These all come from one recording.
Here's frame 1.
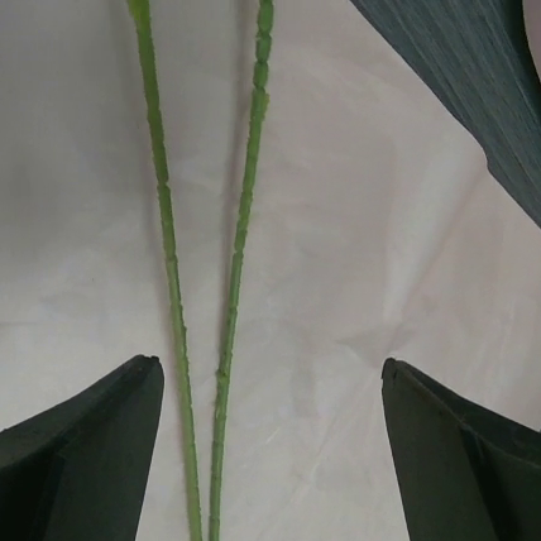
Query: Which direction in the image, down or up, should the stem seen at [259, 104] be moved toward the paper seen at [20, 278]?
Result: down
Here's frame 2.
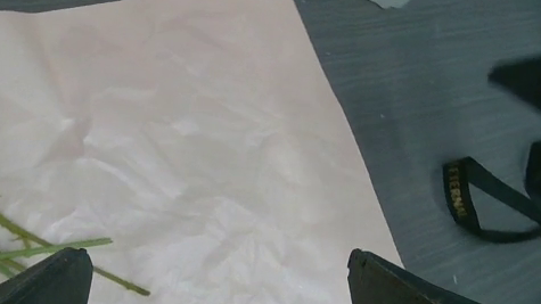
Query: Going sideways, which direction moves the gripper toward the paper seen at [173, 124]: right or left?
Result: left
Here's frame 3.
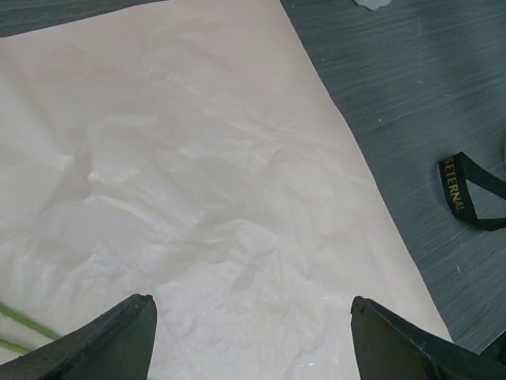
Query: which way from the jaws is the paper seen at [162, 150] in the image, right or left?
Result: left
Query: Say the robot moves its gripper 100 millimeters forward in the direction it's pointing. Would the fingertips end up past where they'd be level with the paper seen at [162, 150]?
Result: no
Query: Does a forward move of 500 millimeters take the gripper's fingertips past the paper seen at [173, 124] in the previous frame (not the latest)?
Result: yes
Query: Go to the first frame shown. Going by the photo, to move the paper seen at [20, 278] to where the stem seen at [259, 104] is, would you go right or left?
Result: right
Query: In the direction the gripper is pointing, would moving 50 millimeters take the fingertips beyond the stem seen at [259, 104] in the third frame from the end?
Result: no
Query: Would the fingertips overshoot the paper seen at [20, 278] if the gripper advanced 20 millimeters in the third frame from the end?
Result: no
